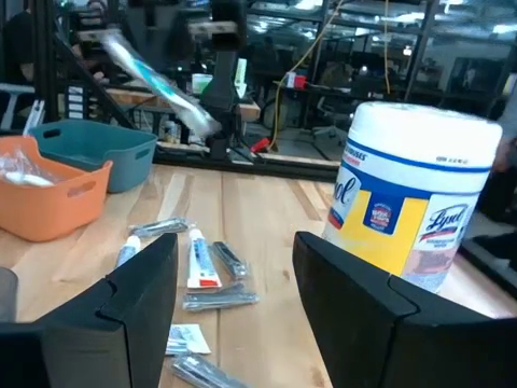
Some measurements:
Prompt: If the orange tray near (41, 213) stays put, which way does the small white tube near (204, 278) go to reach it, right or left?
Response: left

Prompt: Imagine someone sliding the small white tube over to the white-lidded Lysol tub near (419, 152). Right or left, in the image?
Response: right

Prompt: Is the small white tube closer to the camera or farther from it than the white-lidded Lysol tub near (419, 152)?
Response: farther

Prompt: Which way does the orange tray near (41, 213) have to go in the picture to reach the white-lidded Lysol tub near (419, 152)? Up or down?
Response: up

